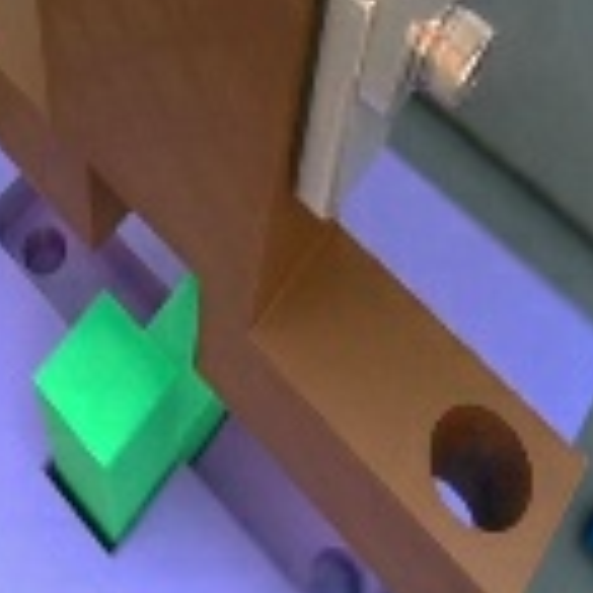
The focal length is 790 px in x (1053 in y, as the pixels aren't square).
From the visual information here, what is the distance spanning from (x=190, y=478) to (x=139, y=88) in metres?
0.153

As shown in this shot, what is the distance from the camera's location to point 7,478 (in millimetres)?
263

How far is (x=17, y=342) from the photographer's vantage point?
28.1 cm

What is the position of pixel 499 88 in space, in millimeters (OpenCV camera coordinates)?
(97, -76, 400)

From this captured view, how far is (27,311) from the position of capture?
0.938ft

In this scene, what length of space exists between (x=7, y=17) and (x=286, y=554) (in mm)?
173

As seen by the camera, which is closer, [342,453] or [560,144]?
[342,453]

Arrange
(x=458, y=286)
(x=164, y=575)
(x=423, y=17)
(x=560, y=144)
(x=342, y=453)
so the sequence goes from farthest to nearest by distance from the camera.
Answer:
(x=560, y=144)
(x=458, y=286)
(x=164, y=575)
(x=342, y=453)
(x=423, y=17)

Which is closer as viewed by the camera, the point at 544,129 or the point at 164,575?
the point at 164,575

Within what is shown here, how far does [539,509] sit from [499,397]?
18mm

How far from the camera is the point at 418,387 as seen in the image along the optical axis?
16.6 centimetres

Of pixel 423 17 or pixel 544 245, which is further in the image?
pixel 544 245

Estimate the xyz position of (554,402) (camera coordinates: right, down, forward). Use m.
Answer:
(0.090, 0.027, 0.305)

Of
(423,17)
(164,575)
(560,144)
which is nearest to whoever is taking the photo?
(423,17)

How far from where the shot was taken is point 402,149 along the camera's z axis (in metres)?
0.406

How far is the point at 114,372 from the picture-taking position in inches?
8.89

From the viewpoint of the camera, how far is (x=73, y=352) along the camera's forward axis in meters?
0.226

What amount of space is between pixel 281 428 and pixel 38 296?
14.8 centimetres

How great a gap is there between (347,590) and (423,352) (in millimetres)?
144

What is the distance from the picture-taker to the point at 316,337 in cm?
16.7

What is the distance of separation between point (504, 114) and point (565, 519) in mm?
143

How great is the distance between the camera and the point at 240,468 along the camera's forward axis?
11.76 inches

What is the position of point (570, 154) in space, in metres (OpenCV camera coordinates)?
(0.126, -0.051, 0.392)
